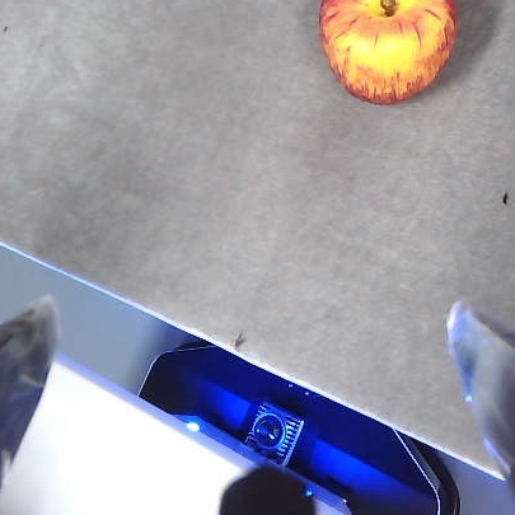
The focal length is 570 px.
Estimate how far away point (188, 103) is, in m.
0.383
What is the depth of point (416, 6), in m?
0.276
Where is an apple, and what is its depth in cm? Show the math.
Position in the image: (387, 27)
Edges: (319, 25), (455, 25)
Size in the image = 455 - 319 = 136 px
Physical size ≈ 6.7 cm
Distance = focal length × physical size / size in the image = 570 × 6.7 / 136 = 28.1 cm
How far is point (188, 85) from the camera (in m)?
0.387
